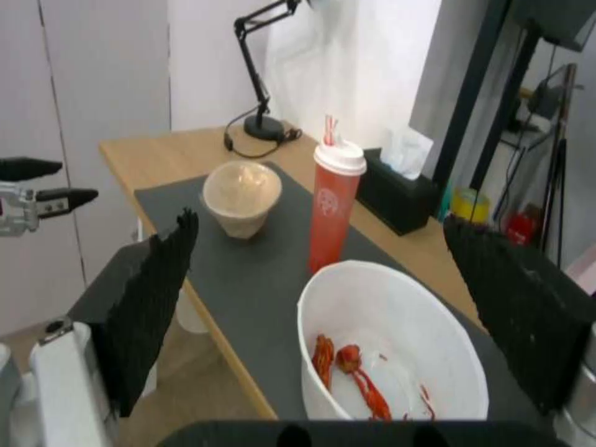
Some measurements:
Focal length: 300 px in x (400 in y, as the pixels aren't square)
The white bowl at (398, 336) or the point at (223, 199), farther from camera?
point at (223, 199)

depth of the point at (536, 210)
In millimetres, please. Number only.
2570

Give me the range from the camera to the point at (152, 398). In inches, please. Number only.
43.9

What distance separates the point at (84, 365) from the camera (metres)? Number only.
0.060

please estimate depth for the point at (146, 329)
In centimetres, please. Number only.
8.3

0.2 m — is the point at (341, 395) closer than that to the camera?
no

